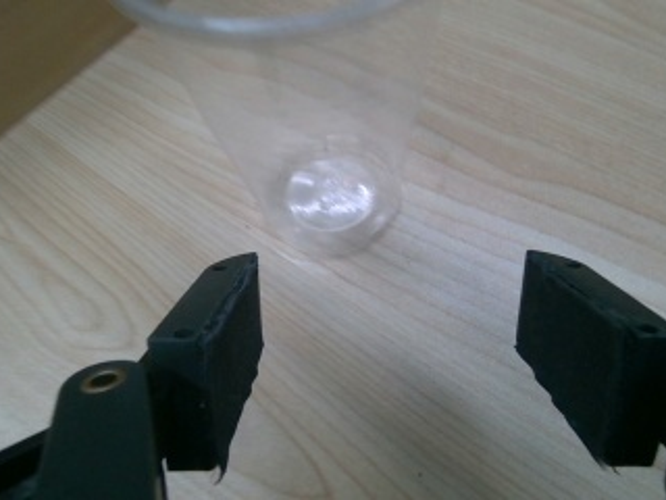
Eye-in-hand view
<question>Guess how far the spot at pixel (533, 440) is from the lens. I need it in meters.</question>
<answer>0.121 meters.</answer>
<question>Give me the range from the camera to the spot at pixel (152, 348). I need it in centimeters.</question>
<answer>6.6 centimeters.</answer>
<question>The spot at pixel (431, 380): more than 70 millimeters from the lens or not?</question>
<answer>Yep.</answer>
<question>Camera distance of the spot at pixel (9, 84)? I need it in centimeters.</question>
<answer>18.5 centimeters.</answer>
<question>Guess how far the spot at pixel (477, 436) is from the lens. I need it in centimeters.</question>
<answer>12.3 centimeters.</answer>
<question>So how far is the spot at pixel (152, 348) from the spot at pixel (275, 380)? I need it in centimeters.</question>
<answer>7.4 centimeters.</answer>
